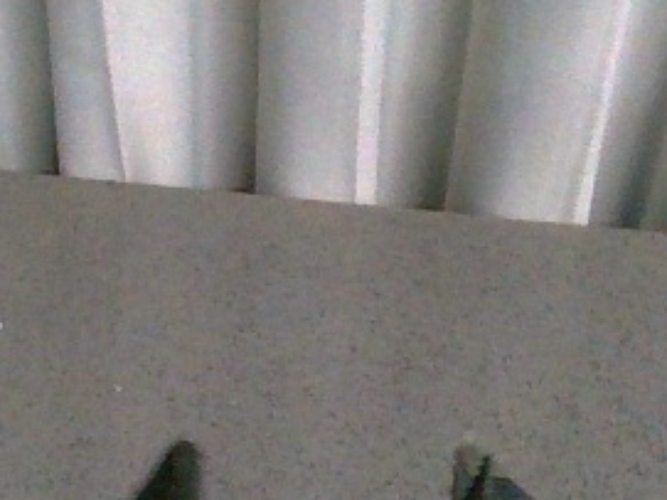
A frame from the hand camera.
distance from the spot at pixel (491, 139) to the spot at pixel (210, 178)?
Options: 19.2 centimetres | 39.8 centimetres
-> 19.2 centimetres
Of the spot at pixel (11, 498) and the spot at pixel (116, 299), which lies nearer to the camera?
Options: the spot at pixel (11, 498) | the spot at pixel (116, 299)
-> the spot at pixel (11, 498)
Give me the range from the camera to the spot at pixel (360, 151).
Options: 111.9 centimetres | 21.4 centimetres | 37.1 centimetres | 64.5 centimetres
-> 64.5 centimetres
What's the length of the vector from the spot at pixel (360, 151) to the spot at pixel (11, 498)?
Options: 32.7 centimetres | 67.9 centimetres | 47.1 centimetres
-> 32.7 centimetres
How far back from the lens is the spot at pixel (491, 139)?
Options: 63.3 centimetres | 39.7 centimetres | 101.0 centimetres
-> 63.3 centimetres
What depth does the camera see the spot at pixel (269, 227) at?
Options: 95.6 centimetres | 63.9 centimetres | 42.8 centimetres
-> 63.9 centimetres
